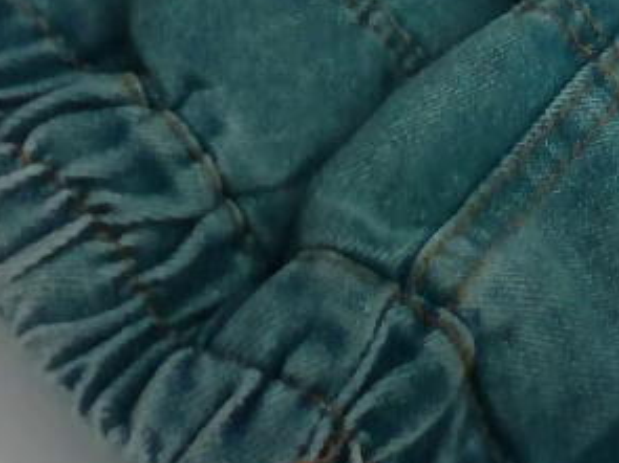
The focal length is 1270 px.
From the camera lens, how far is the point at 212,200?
216 mm

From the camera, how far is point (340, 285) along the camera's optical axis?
0.206 metres

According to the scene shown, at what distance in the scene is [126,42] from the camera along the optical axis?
0.766 feet

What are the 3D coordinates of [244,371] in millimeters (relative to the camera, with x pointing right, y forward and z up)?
(-10, 199, -22)

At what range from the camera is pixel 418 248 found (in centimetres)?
21.3

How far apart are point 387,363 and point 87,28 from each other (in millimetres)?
83

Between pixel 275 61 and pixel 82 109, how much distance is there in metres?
0.036

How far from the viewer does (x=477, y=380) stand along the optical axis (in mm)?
209

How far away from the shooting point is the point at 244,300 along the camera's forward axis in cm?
20.9

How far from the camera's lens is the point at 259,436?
0.193 meters

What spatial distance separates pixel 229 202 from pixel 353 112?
0.032m

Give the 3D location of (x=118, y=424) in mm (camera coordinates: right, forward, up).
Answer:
(-28, 195, -29)

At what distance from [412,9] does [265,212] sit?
5.7 cm

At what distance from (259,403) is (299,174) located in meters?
0.046

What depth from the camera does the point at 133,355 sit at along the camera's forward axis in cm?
20.0

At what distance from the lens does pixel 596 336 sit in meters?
0.216

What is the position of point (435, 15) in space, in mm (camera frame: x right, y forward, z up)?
(25, 250, 43)

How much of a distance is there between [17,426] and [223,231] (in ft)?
0.145
